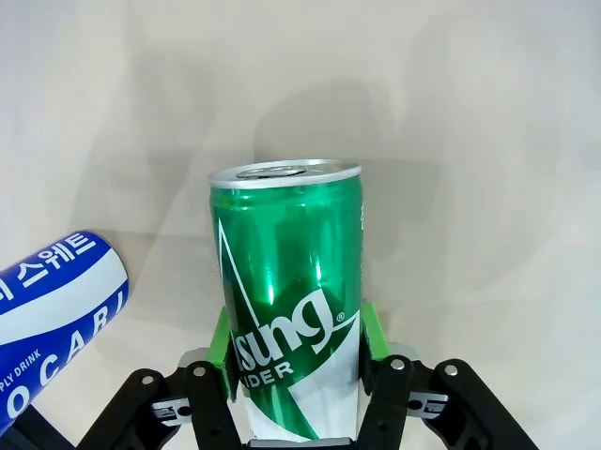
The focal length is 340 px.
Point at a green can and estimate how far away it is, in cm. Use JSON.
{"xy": [286, 271], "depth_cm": 9.8}
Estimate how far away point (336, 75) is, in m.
0.125
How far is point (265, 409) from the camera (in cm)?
11.6
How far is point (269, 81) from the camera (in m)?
0.128
